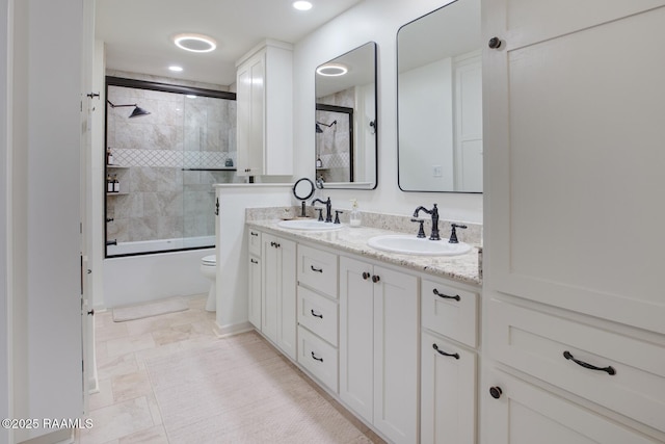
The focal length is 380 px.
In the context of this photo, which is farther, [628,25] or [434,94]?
[434,94]

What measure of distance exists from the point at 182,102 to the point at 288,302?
3.09m

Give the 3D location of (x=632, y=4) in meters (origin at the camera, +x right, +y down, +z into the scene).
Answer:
(0.65, -0.47, 0.81)

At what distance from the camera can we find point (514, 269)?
1052mm

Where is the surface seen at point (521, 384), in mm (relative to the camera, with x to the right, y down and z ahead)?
(524, 450, 1050)

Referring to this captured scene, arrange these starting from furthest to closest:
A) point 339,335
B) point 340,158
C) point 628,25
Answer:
point 340,158 > point 339,335 > point 628,25

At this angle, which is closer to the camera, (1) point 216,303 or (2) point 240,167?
(1) point 216,303

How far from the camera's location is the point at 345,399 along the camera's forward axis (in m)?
1.88

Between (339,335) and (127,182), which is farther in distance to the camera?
(127,182)

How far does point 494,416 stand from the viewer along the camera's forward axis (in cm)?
111

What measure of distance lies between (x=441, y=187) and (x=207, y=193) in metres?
3.18

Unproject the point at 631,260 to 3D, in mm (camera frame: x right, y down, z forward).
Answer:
(660, 85, 835)

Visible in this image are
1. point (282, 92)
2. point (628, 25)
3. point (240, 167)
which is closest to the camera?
point (628, 25)

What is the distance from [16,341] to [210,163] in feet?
10.9

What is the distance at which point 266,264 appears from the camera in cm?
265

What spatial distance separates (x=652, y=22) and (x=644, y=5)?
1.6 inches

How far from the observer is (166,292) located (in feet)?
12.5

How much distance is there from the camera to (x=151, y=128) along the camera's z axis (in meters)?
4.37

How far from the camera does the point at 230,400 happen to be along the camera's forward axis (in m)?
2.03

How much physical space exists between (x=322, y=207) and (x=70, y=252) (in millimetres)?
1807

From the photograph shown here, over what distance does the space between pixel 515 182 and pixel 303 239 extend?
1.33 metres

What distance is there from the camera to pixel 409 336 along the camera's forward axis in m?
1.46

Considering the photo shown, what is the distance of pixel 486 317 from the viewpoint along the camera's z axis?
1.14 metres
